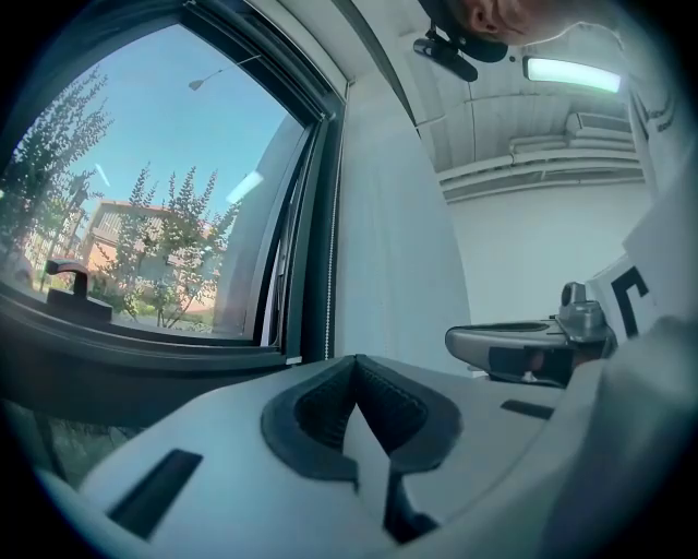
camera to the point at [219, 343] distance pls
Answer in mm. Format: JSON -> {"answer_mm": 213}
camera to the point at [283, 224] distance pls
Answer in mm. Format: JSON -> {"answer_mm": 367}
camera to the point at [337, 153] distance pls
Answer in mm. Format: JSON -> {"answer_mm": 412}
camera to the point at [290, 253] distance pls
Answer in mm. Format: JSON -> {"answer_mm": 299}
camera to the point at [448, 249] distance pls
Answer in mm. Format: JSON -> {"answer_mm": 226}
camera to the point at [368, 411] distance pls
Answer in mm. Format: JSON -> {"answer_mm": 90}
